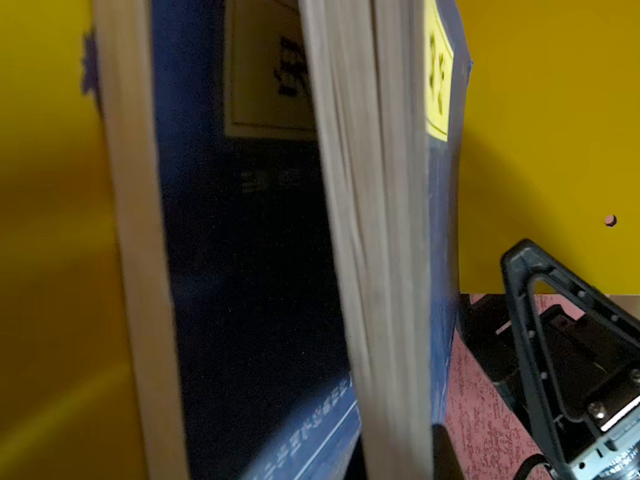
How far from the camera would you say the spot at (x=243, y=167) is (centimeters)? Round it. 9 cm
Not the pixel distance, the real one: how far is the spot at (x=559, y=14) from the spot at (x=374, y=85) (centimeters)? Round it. 20 cm
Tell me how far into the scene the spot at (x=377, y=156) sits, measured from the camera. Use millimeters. 62 mm
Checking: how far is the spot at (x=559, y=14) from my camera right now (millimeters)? 193 mm
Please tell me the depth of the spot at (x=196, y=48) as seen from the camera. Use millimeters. 77 mm
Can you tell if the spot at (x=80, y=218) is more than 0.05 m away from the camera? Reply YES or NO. YES
